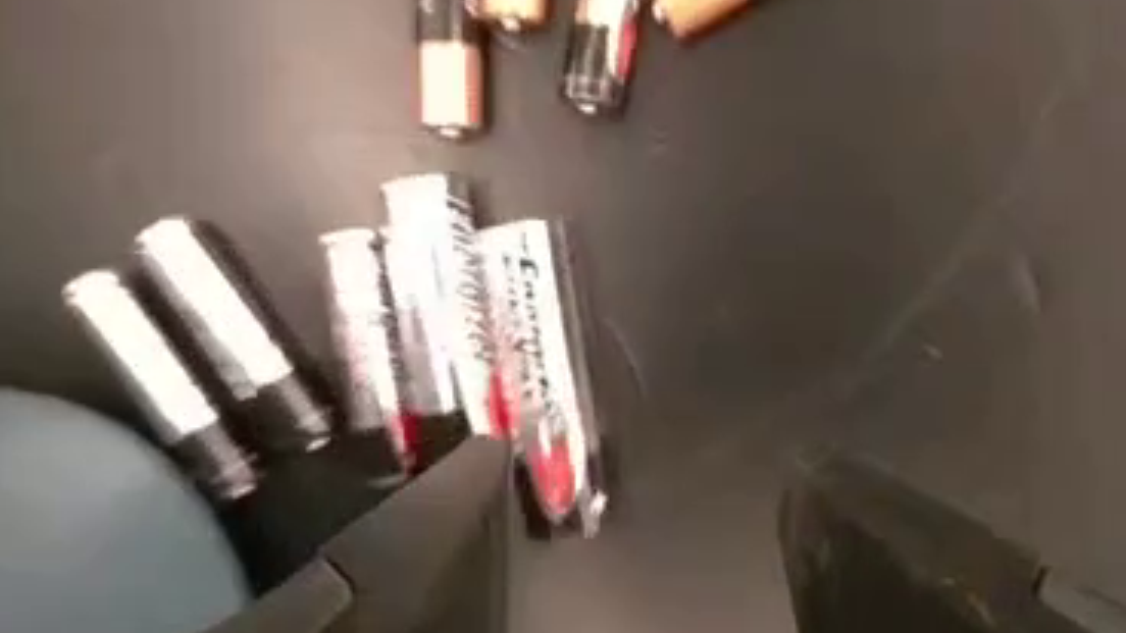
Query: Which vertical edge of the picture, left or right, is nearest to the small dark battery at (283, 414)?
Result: Left
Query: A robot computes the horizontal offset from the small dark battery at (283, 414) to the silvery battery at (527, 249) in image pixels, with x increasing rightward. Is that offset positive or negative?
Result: Positive
